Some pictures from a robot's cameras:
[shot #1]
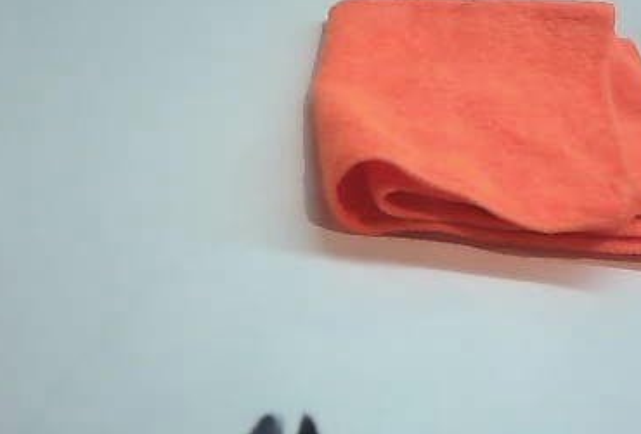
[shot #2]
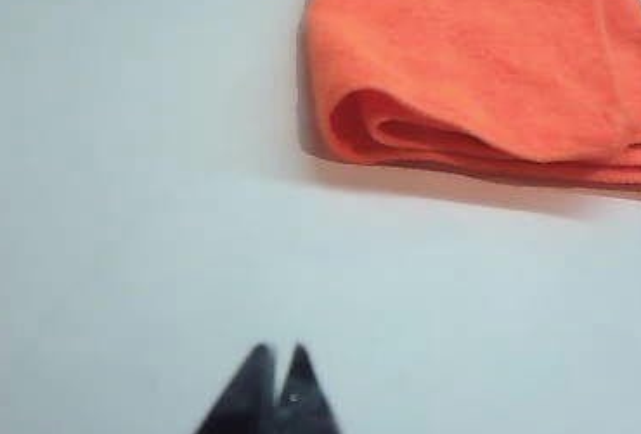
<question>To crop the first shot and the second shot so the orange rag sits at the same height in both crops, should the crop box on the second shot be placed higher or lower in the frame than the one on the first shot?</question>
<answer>higher</answer>
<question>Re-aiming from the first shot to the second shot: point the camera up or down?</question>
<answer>down</answer>
